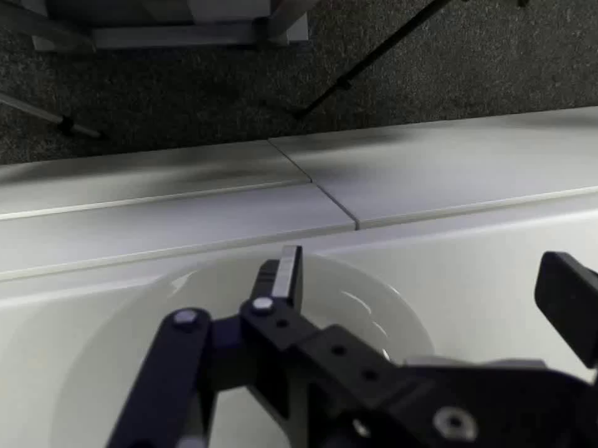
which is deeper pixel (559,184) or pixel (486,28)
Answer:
pixel (486,28)
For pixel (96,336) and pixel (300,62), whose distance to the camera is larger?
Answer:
pixel (300,62)
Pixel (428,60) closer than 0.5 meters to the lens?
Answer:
no
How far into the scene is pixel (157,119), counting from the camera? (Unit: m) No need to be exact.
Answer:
1.06
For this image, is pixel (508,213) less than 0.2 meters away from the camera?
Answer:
no
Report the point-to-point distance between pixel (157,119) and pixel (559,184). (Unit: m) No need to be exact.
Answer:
0.93
